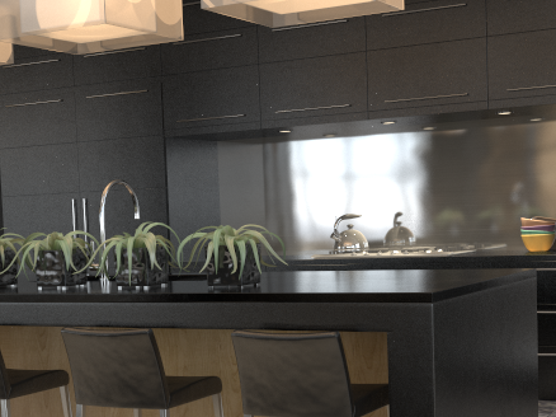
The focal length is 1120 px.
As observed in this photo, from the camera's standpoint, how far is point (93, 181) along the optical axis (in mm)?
7667

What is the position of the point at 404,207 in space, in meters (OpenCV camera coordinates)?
(0.82, 0.00, 7.39)

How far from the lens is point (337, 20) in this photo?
22.3ft

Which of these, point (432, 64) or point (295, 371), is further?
point (432, 64)

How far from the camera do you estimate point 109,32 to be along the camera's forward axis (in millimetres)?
4572

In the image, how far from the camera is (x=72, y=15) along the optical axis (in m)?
4.26

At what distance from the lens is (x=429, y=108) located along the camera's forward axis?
658 centimetres

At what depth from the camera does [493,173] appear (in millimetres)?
7120

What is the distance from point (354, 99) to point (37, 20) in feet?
9.22

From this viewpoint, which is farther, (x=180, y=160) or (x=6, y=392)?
(x=180, y=160)

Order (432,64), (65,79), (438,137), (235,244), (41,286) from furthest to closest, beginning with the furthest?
(65,79)
(438,137)
(432,64)
(41,286)
(235,244)

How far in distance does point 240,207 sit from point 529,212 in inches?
79.8

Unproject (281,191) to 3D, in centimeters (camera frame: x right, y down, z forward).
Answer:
(2, -11, 779)

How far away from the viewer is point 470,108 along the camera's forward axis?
6470 mm

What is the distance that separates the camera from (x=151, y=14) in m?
4.47

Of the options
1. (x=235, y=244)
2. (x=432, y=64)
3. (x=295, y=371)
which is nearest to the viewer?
(x=295, y=371)

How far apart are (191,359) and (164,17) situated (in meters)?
1.37

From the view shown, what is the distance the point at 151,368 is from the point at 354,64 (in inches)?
138

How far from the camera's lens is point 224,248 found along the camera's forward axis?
3.90 metres

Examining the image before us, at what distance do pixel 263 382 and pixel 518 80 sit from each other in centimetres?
339

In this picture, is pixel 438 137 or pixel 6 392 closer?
pixel 6 392

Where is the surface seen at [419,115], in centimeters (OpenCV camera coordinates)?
(81, -53, 661)

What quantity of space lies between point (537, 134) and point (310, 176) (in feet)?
5.04
